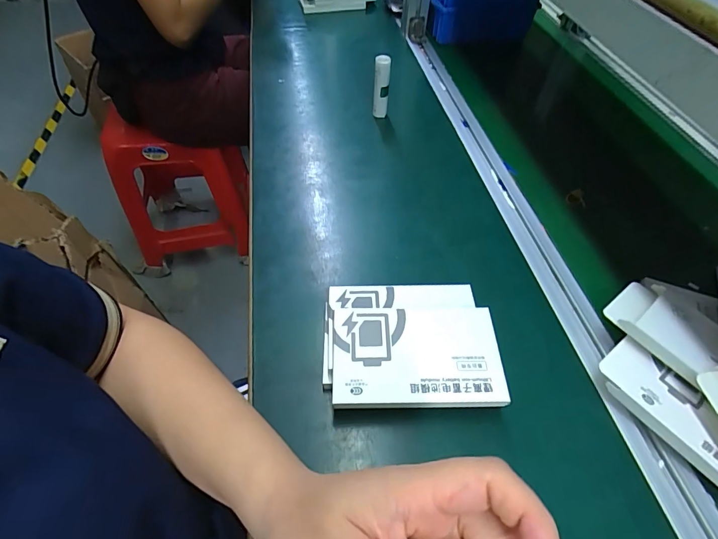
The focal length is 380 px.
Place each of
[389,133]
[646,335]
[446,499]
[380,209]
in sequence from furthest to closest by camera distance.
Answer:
[389,133], [380,209], [646,335], [446,499]

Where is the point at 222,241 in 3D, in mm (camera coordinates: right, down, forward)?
(-432, -89, 1201)

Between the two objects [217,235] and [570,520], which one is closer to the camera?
[570,520]

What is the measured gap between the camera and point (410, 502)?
0.511 feet

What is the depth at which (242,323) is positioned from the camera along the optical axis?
141.5 cm

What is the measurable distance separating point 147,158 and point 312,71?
567 mm

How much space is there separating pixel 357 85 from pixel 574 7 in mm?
492

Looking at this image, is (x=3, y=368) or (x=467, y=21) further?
(x=467, y=21)

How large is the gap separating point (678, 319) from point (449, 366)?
0.214 metres

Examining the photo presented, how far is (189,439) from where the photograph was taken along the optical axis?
0.766ft

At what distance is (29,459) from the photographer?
170mm

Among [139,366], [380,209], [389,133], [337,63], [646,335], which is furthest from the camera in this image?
[337,63]

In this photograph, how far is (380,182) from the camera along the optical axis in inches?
19.66

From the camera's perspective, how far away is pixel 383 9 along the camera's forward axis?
31.02 inches

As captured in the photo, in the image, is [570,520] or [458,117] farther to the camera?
[458,117]

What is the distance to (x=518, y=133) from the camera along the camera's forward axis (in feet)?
3.240

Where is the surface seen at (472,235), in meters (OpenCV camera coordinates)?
(0.133, -0.040, 0.442)

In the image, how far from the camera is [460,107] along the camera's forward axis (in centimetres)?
61.5

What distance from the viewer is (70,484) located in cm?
17.9

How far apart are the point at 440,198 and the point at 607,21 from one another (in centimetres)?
66.2

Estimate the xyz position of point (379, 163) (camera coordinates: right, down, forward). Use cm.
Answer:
(2.8, -14.4, 51.5)

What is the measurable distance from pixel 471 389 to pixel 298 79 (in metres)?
0.572

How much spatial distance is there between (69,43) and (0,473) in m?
1.759
